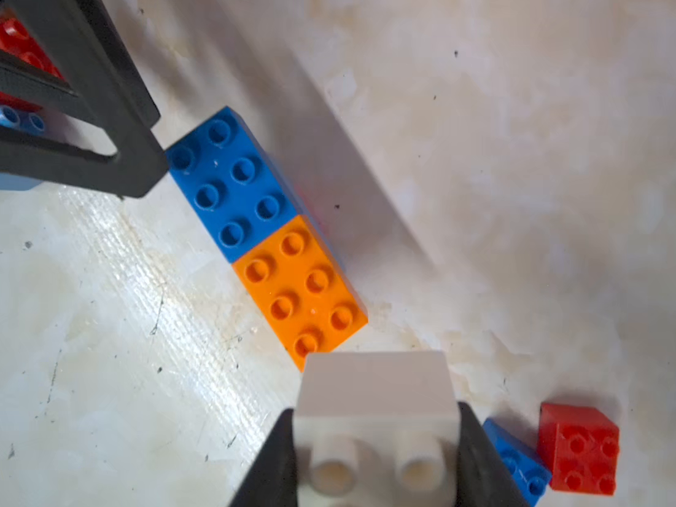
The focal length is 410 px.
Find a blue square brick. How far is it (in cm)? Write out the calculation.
Position in the image: (222, 169)
Edge pixels: (194, 129), (265, 237)
Apparent span = sqrt((265 - 194)^2 + (237 - 129)^2) = 129 px
Actual span: about 4.7 cm
Depth = focal length * actual span / apparent span = 410 * 4.7 / 129 = 14.9 cm
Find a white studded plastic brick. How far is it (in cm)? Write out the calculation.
Position in the image: (377, 405)
Edge pixels: (298, 464), (455, 464)
Apparent span = 455 - 298 = 157 px
Actual span: about 3.0 cm
Depth = focal length * actual span / apparent span = 410 * 3.0 / 157 = 7.8 cm
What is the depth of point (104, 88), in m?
0.12
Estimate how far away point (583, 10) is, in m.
0.23
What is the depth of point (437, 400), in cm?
8.2
